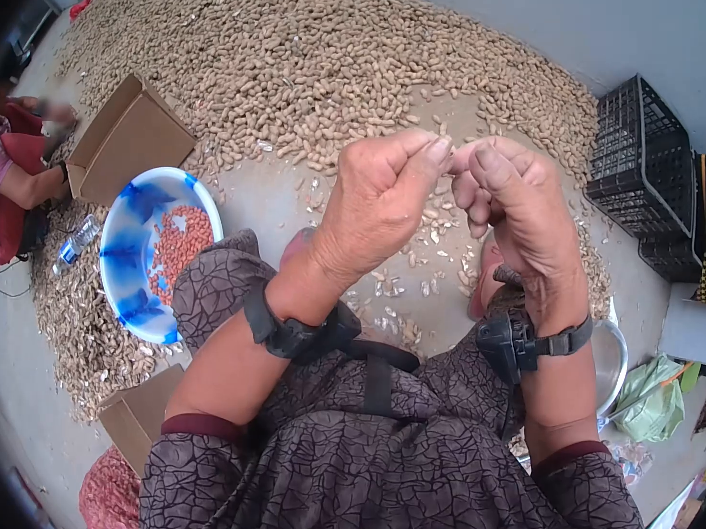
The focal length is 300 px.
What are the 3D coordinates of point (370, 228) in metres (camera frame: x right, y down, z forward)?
(0.010, -0.020, 0.164)

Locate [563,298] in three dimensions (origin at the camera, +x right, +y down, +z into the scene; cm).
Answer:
(15.1, 2.6, 17.3)

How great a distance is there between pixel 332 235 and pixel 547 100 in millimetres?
886

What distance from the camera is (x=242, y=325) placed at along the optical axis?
194 mm

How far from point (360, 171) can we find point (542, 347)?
0.194m

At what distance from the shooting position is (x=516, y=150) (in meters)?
0.173

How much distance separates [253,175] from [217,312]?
507 mm

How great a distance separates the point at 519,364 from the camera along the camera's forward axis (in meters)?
0.200

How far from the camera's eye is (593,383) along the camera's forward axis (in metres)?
0.198

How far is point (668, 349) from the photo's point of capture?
21.32 inches

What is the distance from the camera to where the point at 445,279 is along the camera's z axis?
2.163 ft

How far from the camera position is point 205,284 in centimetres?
22.9

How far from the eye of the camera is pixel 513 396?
0.266m

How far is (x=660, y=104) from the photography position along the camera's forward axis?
1.332 ft

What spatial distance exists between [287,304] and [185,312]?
0.112m

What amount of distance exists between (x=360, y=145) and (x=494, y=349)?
0.177 m

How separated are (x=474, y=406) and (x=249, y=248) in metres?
0.372

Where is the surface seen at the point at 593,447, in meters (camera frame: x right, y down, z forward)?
(0.203, 0.169, 0.157)
